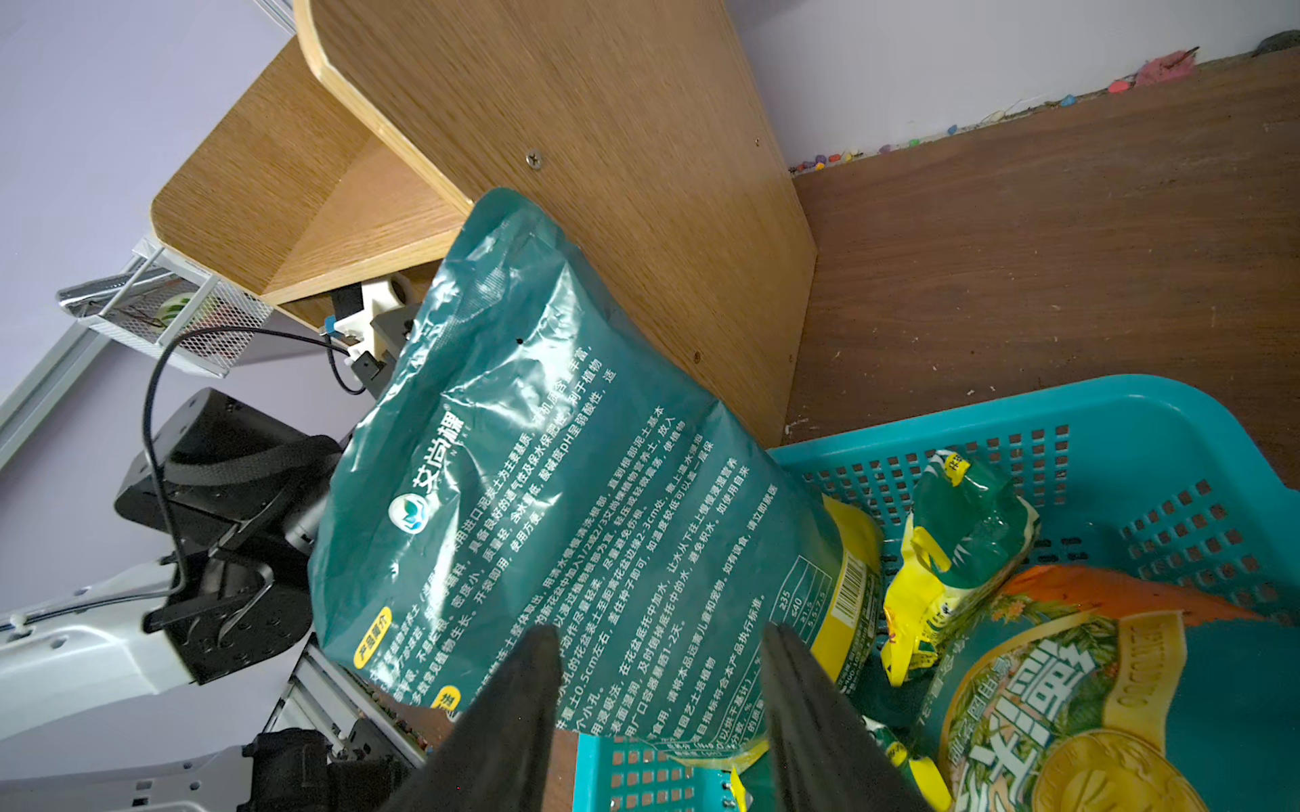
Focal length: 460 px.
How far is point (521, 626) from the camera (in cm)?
20.6
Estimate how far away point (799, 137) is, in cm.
58.1
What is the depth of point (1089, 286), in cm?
35.7
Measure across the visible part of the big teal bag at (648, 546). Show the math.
True span ≈ 28.8 cm
Endpoints: (376, 405), (864, 658)
Apparent span = √((864 − 376)² + (658 − 405)²) = 550 px
